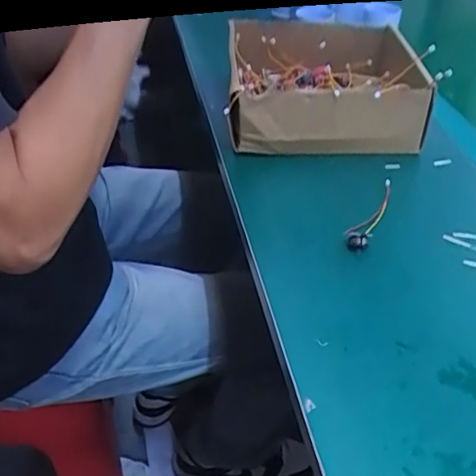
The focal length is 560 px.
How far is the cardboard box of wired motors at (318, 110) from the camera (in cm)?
59.1
